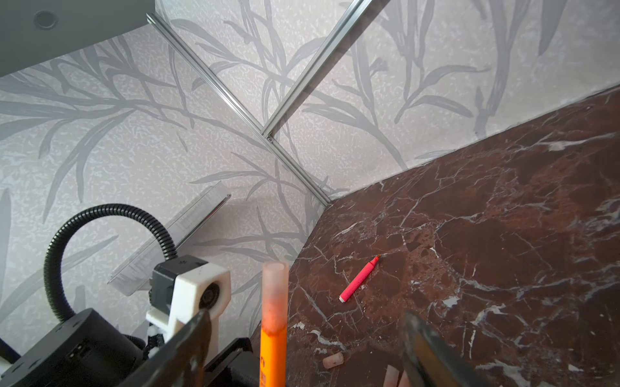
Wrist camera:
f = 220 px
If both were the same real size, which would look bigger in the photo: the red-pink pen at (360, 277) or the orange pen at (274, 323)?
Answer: The orange pen.
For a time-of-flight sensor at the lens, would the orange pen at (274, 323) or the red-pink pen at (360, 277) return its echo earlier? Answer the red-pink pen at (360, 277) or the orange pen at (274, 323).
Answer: The orange pen.
